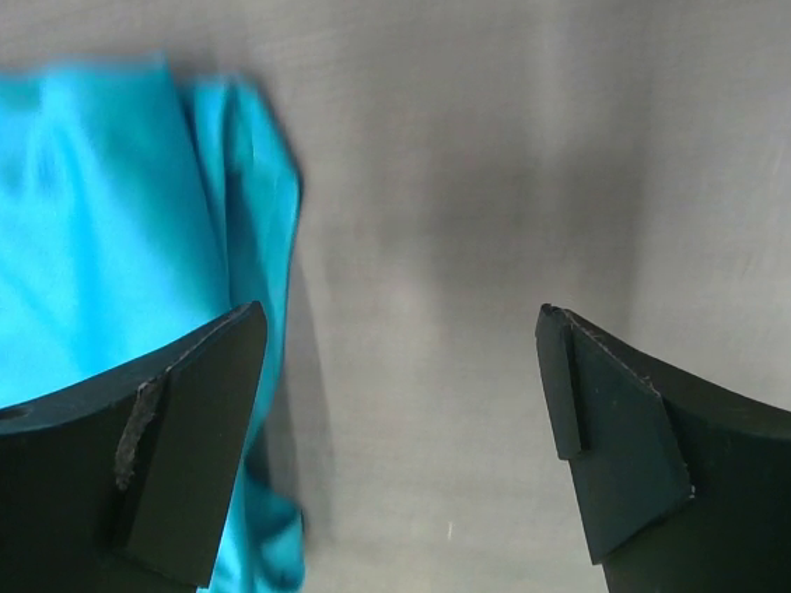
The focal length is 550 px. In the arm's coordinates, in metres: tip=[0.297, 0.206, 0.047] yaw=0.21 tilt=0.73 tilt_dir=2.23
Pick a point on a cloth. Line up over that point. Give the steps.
Cloth: at (130, 197)
Where the gripper would land: (438, 291)
Gap right in the image ≈ -0.081 m
Gap up in the image ≈ 0.031 m
Image right, in the arm's axes = (cos(yaw), sin(yaw)) = (cos(0.21), sin(0.21)) = (0.978, 0.208)
Image up, in the arm's axes = (-sin(yaw), cos(yaw)) = (-0.208, 0.978)
Move = gap right × image right + gap up × image up = -0.081 × (0.978, 0.208) + 0.031 × (-0.208, 0.978) = (-0.086, 0.013) m
Goal = tip + move = (0.297, 0.206) + (-0.086, 0.013) = (0.211, 0.219) m
Length of the move = √((-0.086)² + 0.013²) = 0.087 m
Lined up before moving (within 0.02 m)? 0.087 ≥ 0.02, so no
